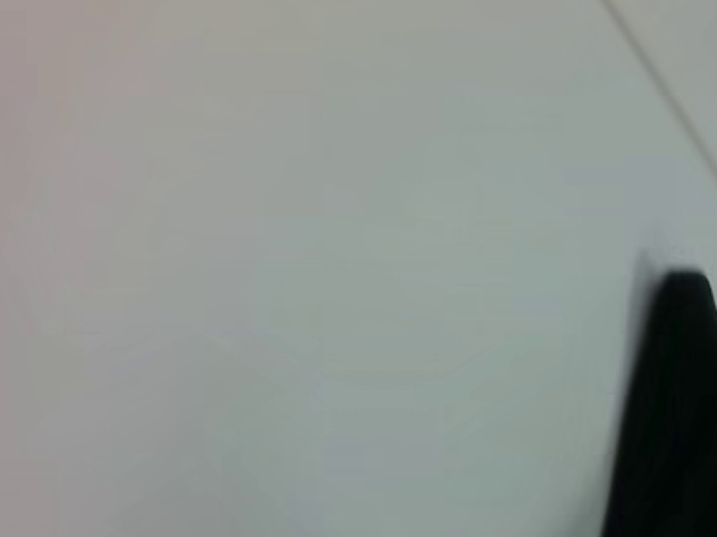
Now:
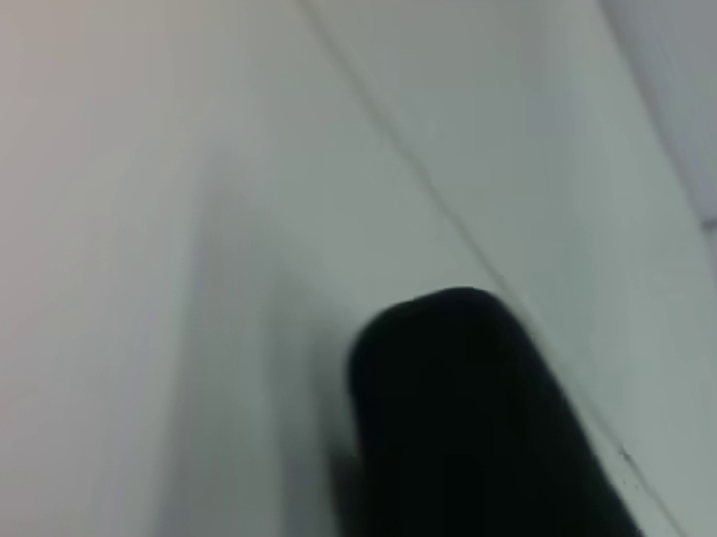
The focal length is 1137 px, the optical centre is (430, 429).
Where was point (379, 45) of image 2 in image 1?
out of view
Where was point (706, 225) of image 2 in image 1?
out of view
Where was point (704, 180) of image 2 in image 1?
out of view
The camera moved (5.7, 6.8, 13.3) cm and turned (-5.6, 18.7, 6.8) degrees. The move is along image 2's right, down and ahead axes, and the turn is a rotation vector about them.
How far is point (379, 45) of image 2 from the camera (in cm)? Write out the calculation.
Match in image 1: out of view, so can't triangulate
Depth ≈ 37.4 cm
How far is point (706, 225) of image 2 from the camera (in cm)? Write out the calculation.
Match in image 1: out of view, so can't triangulate
Depth ≈ 107.1 cm
